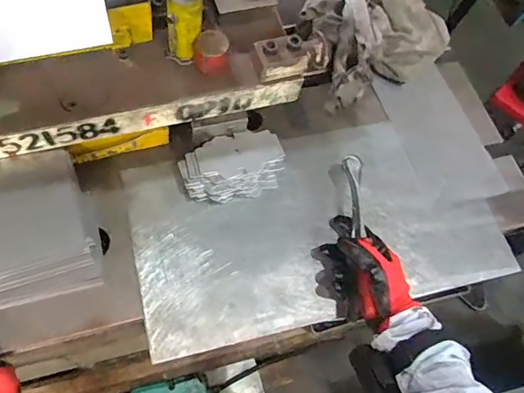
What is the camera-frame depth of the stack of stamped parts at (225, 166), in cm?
65.4
